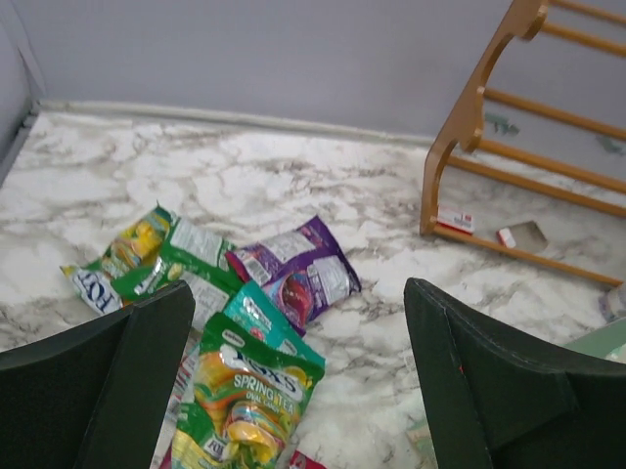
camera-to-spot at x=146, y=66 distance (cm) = 60.0
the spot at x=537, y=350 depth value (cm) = 7.7
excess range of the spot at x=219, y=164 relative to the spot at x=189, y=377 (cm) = 23.1
